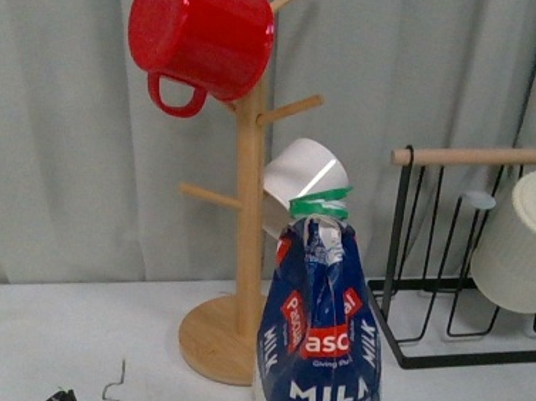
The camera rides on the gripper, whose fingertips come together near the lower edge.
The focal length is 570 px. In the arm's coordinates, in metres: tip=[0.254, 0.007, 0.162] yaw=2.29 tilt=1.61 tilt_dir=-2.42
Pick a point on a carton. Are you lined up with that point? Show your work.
Carton: at (319, 397)
Going straight down, the gripper lands: below the picture
Gap right in the picture ~ 0.030 m
Gap up in the picture ~ 0.139 m
Picture right, in the arm's axes = (cos(yaw), sin(yaw)) = (cos(2.29), sin(2.29)) = (-0.659, 0.752)
Picture up, in the arm's axes = (-sin(yaw), cos(yaw)) = (-0.752, -0.659)
Move = gap right * picture right + gap up * picture up = 0.030 * (-0.659, 0.752) + 0.139 * (-0.752, -0.659) = (-0.124, -0.069) m
Target = tip + move = (0.254, 0.007) + (-0.124, -0.069) = (0.130, -0.062) m
Length of the move = sqrt((-0.124)**2 + (-0.069)**2) = 0.142 m
Lined up (within 0.02 m)? 0.142 >= 0.02, so no
